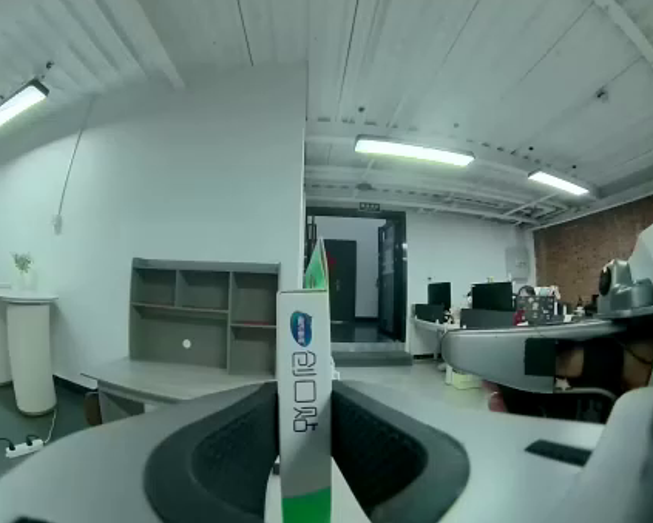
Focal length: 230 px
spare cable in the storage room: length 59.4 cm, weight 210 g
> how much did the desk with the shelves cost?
i can't tell what the desk cost from a photo.
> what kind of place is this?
it looks like an indoor office or workspace with desks and monitors.
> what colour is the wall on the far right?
the wall on the far right is brown.
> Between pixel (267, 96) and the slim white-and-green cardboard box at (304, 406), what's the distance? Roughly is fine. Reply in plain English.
~1.8 meters
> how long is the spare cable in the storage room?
the spare cable is 59.4 cm long.
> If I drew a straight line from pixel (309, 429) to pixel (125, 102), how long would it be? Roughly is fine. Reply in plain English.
About 2.4 meters, straight-line.
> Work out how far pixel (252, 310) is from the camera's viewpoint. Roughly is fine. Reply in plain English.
It's roughly 1.2 meters from the lens.
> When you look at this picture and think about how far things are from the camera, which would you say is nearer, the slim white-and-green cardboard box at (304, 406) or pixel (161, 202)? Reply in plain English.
The slim white-and-green cardboard box at (304, 406) is the nearer one.
